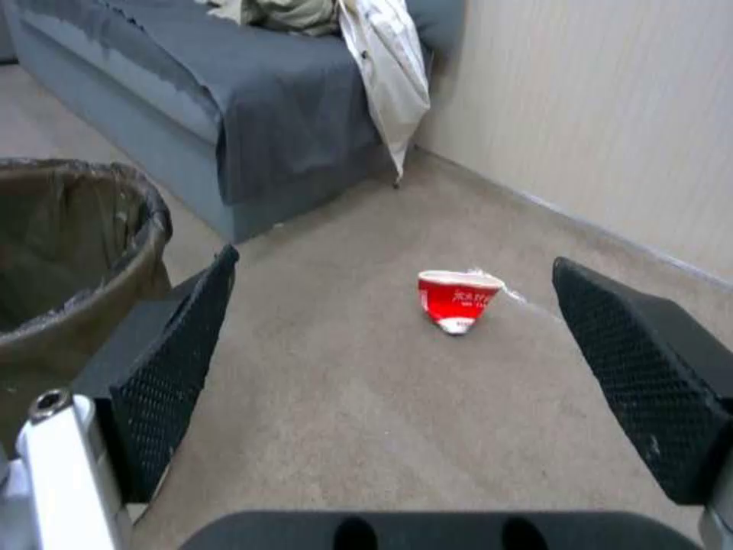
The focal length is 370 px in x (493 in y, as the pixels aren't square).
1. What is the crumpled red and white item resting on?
The beige floor.
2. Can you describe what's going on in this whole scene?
A gripper with black textured pads is pointed at a beige floor where a crumpled red and white cup lies. A bin with a dark liner stands on the left, and behind it is a low blue-grey bed or couch with a dark grey cover and some beige clothing on it. A pale wall runs along the right side.
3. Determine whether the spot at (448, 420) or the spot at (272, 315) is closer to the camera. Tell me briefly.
The spot at (448, 420), by the look of it.
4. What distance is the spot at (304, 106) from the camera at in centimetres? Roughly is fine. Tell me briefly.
Around 77 centimetres.
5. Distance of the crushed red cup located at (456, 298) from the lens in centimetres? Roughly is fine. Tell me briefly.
71 centimetres from the camera.
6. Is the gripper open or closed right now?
The gripper is open, with its two fingers wide apart.
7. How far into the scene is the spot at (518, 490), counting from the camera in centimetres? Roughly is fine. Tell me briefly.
Estimated at 51 centimetres.
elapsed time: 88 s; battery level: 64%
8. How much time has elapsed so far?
88 seconds have elapsed.
